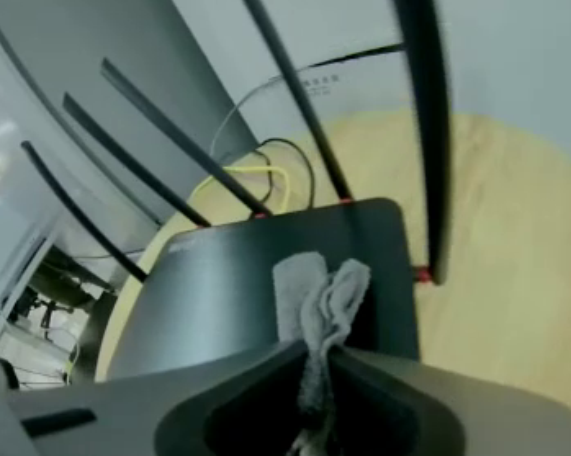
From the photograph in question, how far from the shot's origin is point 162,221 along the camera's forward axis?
0.467 meters

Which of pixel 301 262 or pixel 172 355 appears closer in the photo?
pixel 301 262

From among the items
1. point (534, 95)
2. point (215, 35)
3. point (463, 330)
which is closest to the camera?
point (463, 330)

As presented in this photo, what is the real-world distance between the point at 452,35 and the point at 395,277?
0.361m

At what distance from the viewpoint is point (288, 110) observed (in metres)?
0.460

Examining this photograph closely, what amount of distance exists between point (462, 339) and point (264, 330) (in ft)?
0.412

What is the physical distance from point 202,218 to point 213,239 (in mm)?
52

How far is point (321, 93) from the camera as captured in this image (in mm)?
395

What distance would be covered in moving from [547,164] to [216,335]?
0.329 m

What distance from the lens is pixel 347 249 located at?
15.8 cm

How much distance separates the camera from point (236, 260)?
20.0 centimetres

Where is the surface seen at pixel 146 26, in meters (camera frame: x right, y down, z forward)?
(-0.341, -0.460, 0.446)

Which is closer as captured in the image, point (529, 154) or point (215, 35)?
point (529, 154)

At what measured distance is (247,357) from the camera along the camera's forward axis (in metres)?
0.092

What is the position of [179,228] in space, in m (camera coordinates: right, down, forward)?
(-0.166, 0.001, 0.377)

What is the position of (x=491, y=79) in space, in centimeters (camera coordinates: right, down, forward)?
(30.5, -22.6, 25.7)

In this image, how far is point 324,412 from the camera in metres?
0.097

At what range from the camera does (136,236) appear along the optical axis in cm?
42.0

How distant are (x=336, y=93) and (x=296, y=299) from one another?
0.375 m

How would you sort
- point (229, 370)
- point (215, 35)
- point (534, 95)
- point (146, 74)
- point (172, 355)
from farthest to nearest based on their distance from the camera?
point (146, 74)
point (215, 35)
point (534, 95)
point (172, 355)
point (229, 370)

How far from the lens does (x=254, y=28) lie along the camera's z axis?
355 millimetres

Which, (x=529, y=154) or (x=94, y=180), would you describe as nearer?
(x=529, y=154)

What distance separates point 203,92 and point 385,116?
1.699ft
